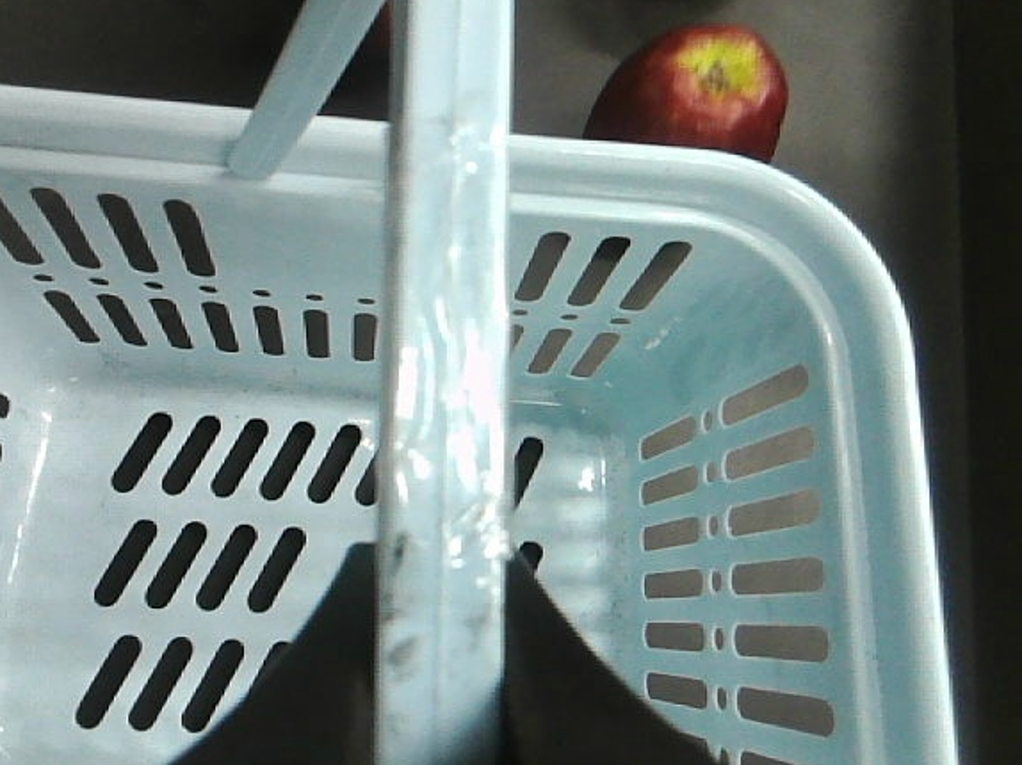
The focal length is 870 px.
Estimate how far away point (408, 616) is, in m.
0.082
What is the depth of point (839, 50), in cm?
43.1
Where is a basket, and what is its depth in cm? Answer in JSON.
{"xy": [134, 333], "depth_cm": 31.6}
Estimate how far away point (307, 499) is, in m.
0.331
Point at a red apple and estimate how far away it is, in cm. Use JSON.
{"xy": [704, 88], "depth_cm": 31.9}
